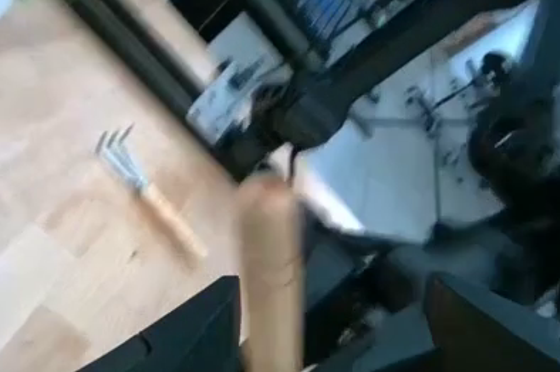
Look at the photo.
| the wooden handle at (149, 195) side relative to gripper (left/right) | Left. |
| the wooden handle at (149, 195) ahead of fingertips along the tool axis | 34.9 centimeters. |
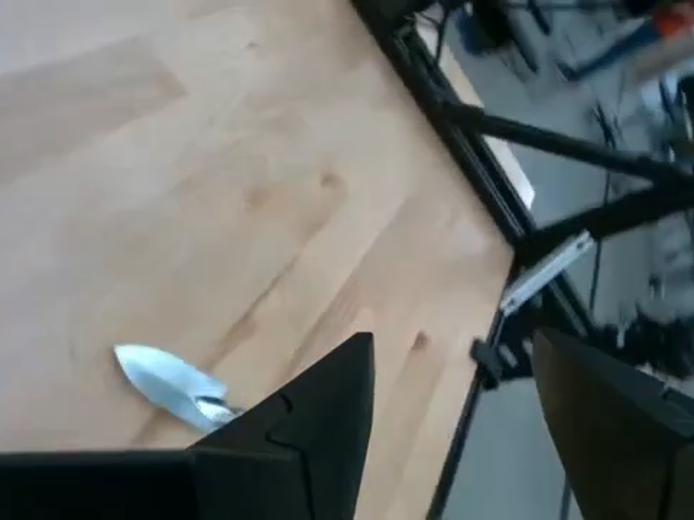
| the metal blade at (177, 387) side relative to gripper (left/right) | Left. |
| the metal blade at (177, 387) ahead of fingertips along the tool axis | 13.3 centimeters. |
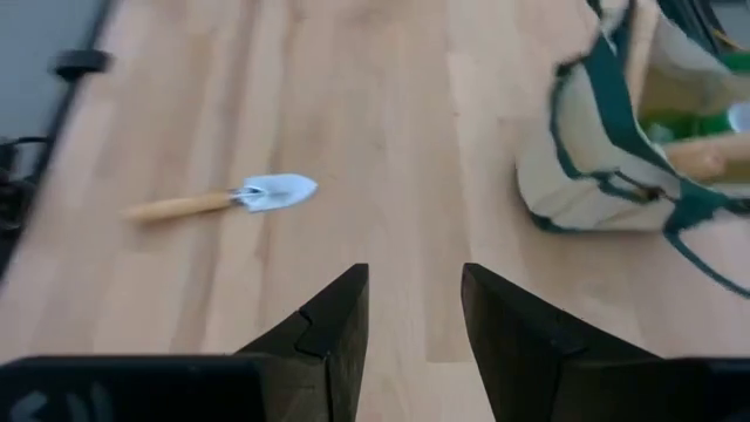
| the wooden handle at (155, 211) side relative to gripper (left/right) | Left. |
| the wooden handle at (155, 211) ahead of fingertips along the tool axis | 22.8 centimeters. |
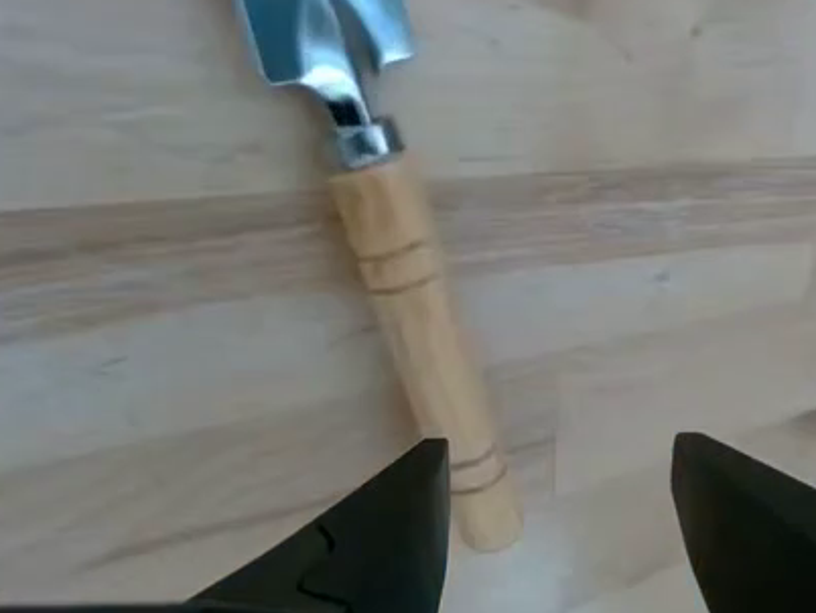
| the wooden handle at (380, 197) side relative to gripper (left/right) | Left. |
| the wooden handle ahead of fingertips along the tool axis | 2.7 centimeters. |
